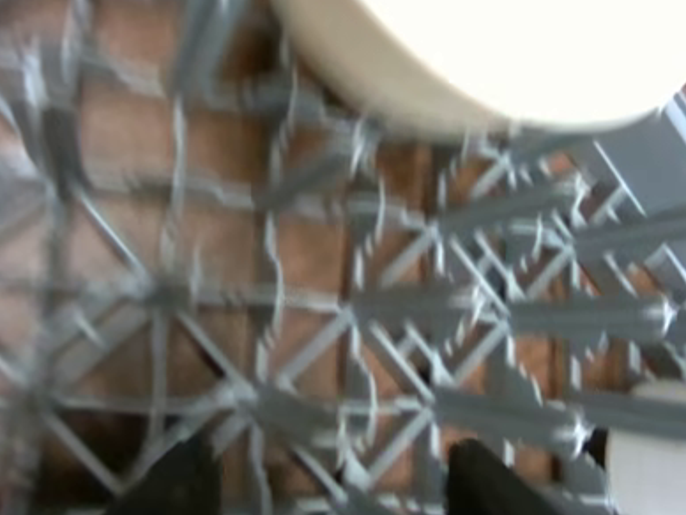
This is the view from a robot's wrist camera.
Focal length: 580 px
[request] How far off is the grey dish rack at x=354, y=349 from whoever took this picture in cm? Leave out the unit.
[reply] 23.4
[request] Camera-to-point x=29, y=147 range in cm? Leave out the unit.
[reply] 19.2
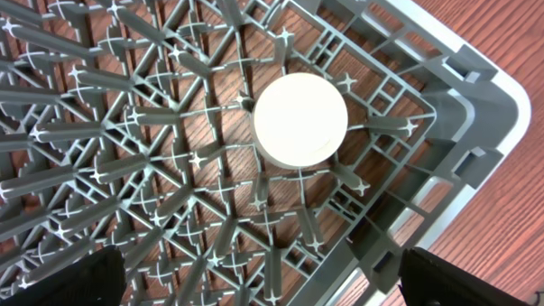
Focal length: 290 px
[request] How far off is the racked white cup at x=299, y=119 from whoever took this picture in cm? Leave out the unit.
[reply] 17.5
[request] Camera-to-point x=75, y=137 range in cm? Leave out the unit.
[reply] 24.5
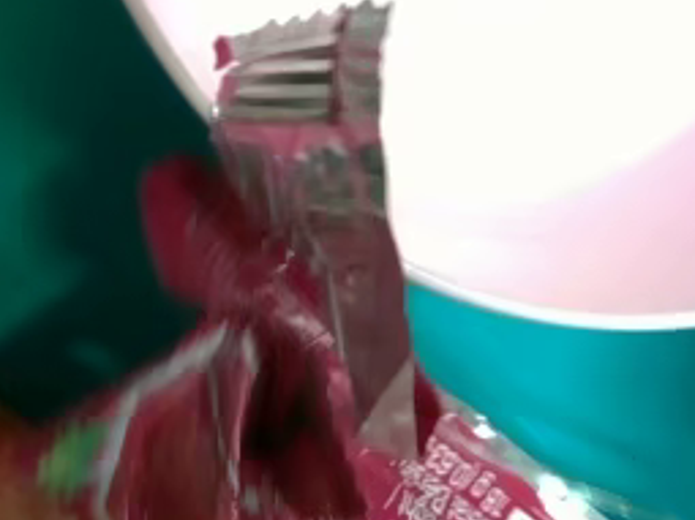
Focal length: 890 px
[request] How far off is point x=36, y=480 from whoever took this picture in cm? Leave out the unit.
[reply] 10.8
[request] Camera-to-pinkish bowl at x=606, y=72 range in cm? Leave out the unit.
[reply] 13.8
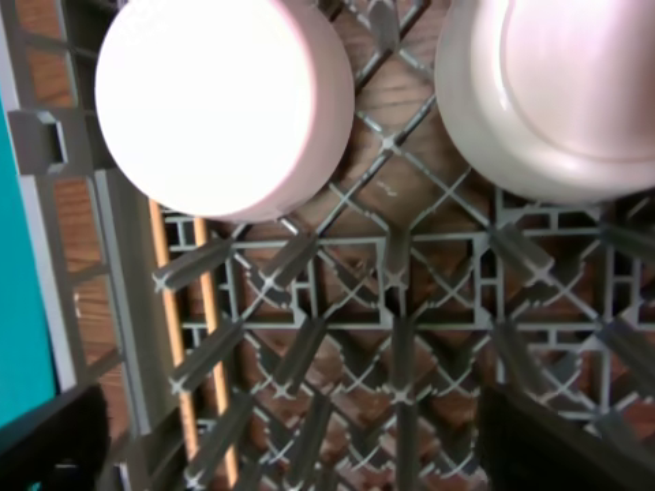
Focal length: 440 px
[request] How far off is the white bowl at x=223, y=101 from whoever took this picture in cm? Leave out the unit.
[reply] 17.4
[request] Camera-to-point x=187, y=158 range in cm? Leave out the unit.
[reply] 18.2
